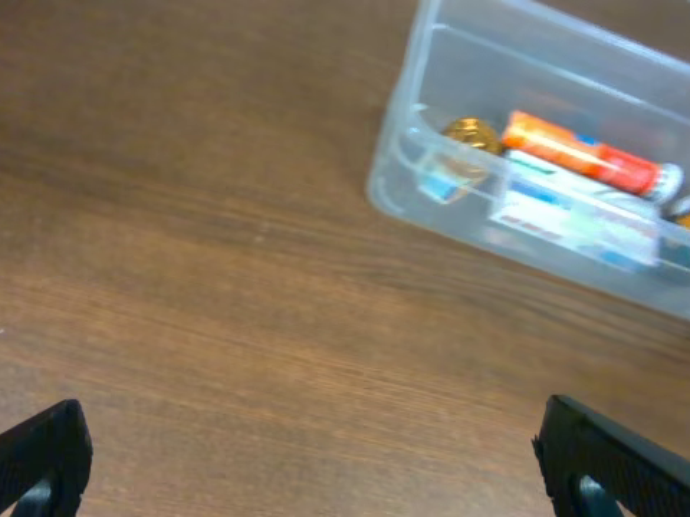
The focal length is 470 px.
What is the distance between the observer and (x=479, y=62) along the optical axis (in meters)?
0.337

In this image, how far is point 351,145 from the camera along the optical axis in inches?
13.90

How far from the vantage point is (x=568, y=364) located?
32.7 centimetres

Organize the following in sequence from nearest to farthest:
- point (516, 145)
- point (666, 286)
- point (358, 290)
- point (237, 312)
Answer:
point (237, 312), point (358, 290), point (666, 286), point (516, 145)

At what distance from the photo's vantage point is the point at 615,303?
35.8 cm

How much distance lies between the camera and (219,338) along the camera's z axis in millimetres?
275

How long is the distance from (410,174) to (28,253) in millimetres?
231

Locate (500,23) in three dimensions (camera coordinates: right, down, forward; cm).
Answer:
(10.2, -15.5, 31.1)

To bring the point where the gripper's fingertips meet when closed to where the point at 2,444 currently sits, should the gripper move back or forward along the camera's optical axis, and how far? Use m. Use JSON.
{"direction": "back", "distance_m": 0.025}

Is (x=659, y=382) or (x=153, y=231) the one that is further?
(x=659, y=382)

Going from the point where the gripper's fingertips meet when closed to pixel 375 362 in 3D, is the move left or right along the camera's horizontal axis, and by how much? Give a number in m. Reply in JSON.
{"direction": "right", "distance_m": 0.025}

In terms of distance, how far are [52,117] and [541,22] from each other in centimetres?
32.8

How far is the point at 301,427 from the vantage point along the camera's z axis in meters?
0.269

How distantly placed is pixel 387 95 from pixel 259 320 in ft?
0.699

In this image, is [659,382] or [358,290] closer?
[358,290]

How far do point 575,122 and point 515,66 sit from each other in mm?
74

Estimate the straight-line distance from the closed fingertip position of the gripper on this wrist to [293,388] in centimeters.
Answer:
18.8

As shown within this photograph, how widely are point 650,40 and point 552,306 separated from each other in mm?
344

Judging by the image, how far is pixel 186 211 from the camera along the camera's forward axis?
30.0cm

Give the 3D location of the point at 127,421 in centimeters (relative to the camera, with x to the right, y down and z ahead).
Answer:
(-11.9, 8.9, 24.7)

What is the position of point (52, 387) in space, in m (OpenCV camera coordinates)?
(-0.159, 0.070, 0.243)

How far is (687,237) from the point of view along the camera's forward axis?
27.5cm

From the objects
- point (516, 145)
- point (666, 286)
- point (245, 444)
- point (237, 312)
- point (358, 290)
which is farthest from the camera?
point (516, 145)

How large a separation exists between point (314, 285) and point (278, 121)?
13.0 cm

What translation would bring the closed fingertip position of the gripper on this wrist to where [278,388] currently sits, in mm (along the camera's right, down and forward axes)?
(-33, 43, 179)

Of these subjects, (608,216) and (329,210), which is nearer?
(608,216)

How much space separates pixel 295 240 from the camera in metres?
0.312
